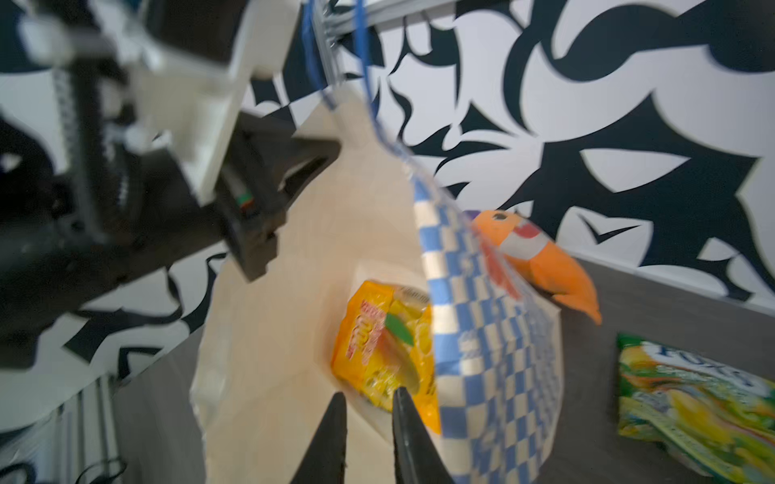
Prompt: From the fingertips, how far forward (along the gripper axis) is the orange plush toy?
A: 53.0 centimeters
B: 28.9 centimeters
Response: B: 28.9 centimeters

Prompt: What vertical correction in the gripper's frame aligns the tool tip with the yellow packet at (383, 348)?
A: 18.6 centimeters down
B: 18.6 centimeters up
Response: A: 18.6 centimeters down

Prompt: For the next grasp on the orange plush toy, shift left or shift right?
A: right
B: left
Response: A: right

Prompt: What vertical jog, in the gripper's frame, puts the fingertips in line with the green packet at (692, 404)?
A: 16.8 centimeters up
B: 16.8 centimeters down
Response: B: 16.8 centimeters down

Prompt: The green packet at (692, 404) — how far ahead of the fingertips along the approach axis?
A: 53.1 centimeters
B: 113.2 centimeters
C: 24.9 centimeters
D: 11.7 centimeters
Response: D: 11.7 centimeters

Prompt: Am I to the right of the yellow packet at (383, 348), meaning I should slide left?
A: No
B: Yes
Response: A: No

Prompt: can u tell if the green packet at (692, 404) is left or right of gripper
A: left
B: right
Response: B: right

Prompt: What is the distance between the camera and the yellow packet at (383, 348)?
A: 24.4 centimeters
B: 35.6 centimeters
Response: B: 35.6 centimeters

